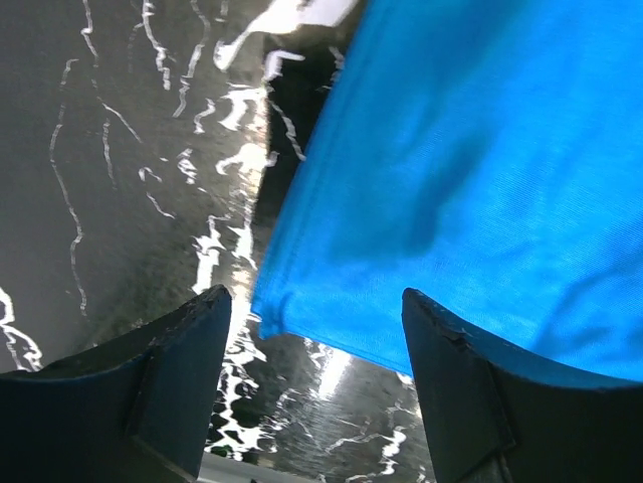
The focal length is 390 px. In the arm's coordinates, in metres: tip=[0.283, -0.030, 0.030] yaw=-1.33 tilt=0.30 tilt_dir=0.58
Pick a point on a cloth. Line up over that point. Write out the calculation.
Cloth: at (472, 171)
Where the gripper would land: (323, 265)
Offset right in the picture ≈ 0.050 m
Offset up in the picture ≈ 0.046 m
Picture right, in the arm's axes = (cos(yaw), sin(yaw)) = (cos(-1.33), sin(-1.33)) = (0.238, -0.971)
Picture up, in the arm's axes = (-sin(yaw), cos(yaw)) = (0.971, 0.238)
Move = offset right × picture right + offset up × picture up = 0.050 × (0.238, -0.971) + 0.046 × (0.971, 0.238) = (0.057, -0.038) m
Target = tip + move = (0.283, -0.030) + (0.057, -0.038) = (0.340, -0.068) m
Distance to move = √(0.057² + (-0.038)²) = 0.069 m
Lined up already (within 0.02 m)? 0.069 ≥ 0.02, so no
